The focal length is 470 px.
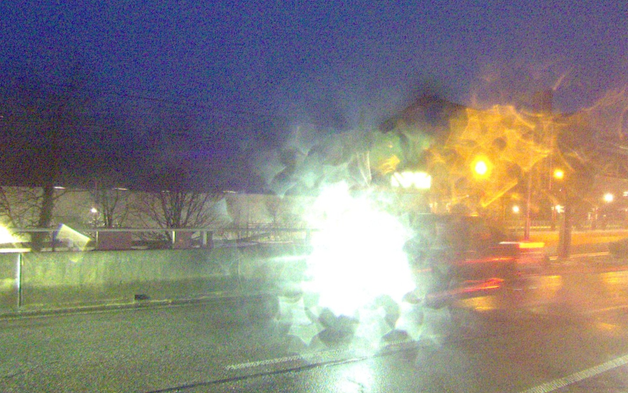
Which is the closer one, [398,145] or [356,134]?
[398,145]

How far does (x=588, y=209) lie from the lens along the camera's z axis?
5611cm

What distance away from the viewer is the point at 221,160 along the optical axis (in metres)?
29.8

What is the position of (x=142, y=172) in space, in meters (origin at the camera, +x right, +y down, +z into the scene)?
(-10.73, -1.42, 28.74)

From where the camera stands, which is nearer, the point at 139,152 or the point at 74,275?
the point at 74,275

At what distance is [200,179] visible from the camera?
33152 millimetres

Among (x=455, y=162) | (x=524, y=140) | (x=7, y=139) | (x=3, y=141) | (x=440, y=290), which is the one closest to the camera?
(x=440, y=290)

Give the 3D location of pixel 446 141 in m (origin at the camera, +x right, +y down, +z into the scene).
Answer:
(6.49, -2.59, 23.81)

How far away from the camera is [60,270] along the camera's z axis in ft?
22.8

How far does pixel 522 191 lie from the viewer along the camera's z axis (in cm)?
1451

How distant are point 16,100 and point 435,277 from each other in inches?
1014

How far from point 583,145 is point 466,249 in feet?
65.2

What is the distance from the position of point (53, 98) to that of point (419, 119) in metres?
21.9

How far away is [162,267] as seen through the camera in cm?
778

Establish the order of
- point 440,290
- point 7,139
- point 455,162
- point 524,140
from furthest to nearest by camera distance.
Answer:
point 455,162 → point 7,139 → point 524,140 → point 440,290

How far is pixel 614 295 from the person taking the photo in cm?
905

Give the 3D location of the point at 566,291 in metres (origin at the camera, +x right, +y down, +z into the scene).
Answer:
(4.81, 1.75, 9.26)

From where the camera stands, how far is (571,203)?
19541mm

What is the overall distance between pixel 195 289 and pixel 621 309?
273 inches

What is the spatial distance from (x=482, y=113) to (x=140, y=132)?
1964 centimetres

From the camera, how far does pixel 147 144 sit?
28.5 m

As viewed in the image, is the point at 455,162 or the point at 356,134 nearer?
the point at 356,134

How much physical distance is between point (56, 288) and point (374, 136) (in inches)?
885
